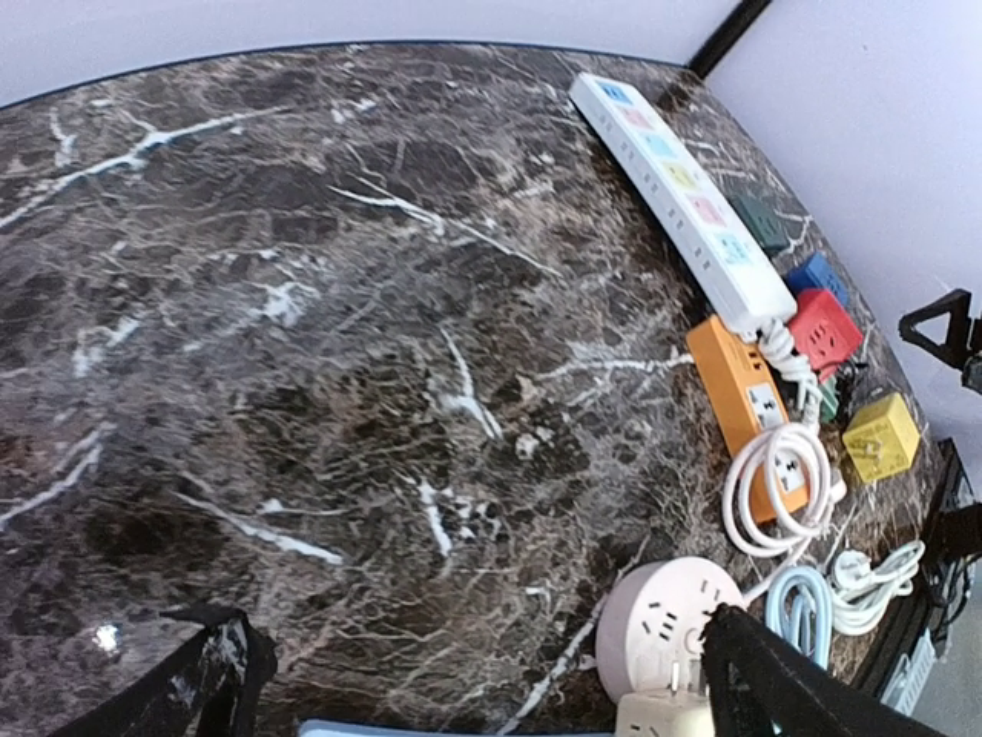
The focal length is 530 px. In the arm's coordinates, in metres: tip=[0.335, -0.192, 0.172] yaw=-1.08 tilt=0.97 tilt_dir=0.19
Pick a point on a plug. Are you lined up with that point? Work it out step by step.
Plug: at (655, 713)
Going straight down, the gripper lands at: (356, 632)
Error right in the picture ~ 0.121 m
Error up in the picture ~ -0.042 m
Picture right, in the arm's axes = (cos(yaw), sin(yaw)) = (cos(-1.08), sin(-1.08)) = (0.471, -0.882)
Picture up, in the arm's axes = (-sin(yaw), cos(yaw)) = (0.882, 0.471)
Move = error right * picture right + error up * picture up = 0.121 * (0.471, -0.882) + (-0.042) * (0.882, 0.471) = (0.020, -0.127) m
New position = tip + move = (0.335, -0.192) + (0.020, -0.127) = (0.355, -0.319) m
Length of the move = sqrt(0.020**2 + (-0.127)**2) = 0.129 m
Lined up (within 0.02 m)? 0.129 >= 0.02, so no
